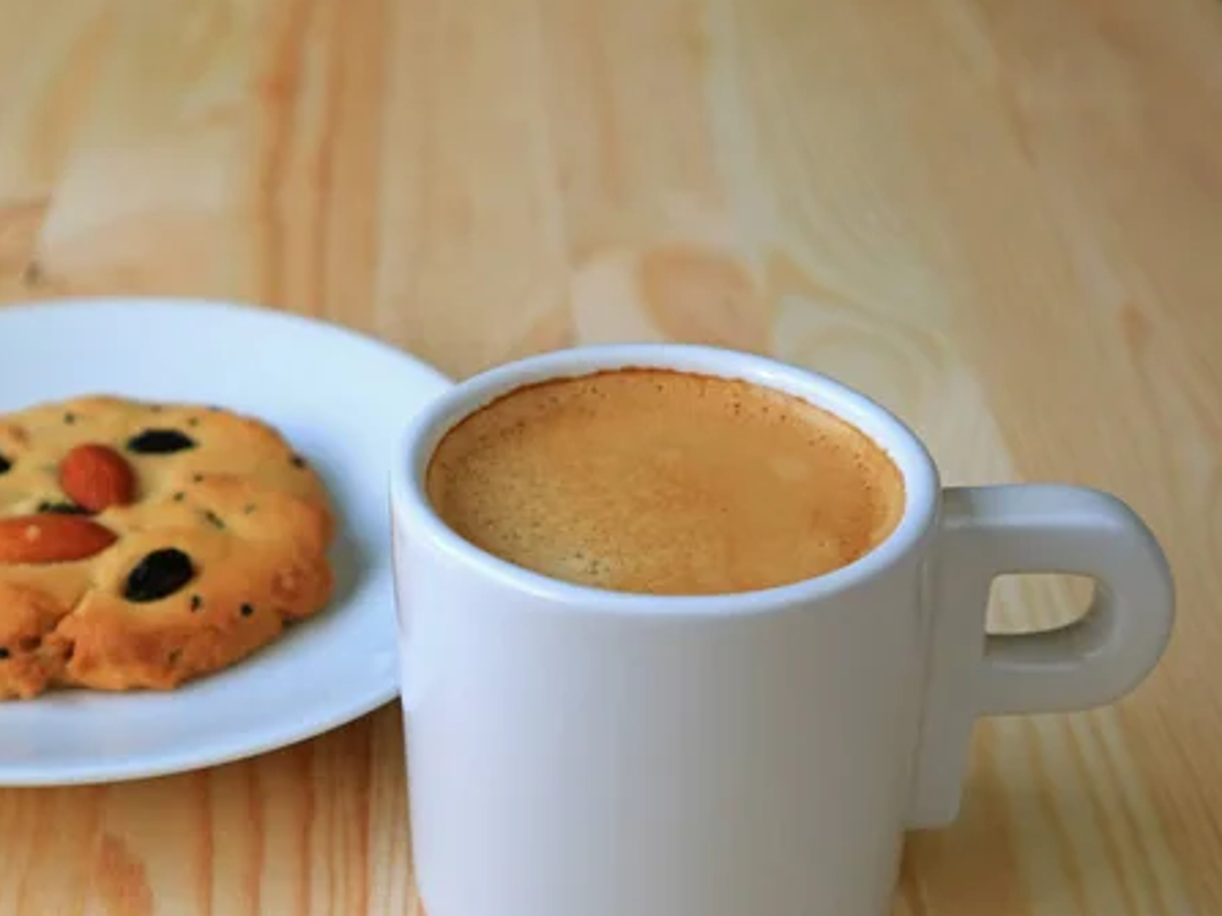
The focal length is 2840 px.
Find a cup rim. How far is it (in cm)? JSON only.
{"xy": [693, 365], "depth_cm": 41.7}
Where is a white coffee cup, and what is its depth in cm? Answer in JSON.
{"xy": [725, 723], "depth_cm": 37.2}
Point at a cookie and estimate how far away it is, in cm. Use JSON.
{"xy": [77, 550], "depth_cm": 47.8}
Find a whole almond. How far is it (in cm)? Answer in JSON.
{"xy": [42, 540], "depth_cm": 47.8}
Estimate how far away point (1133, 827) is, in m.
0.433
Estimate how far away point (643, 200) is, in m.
0.657
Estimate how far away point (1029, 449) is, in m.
0.531
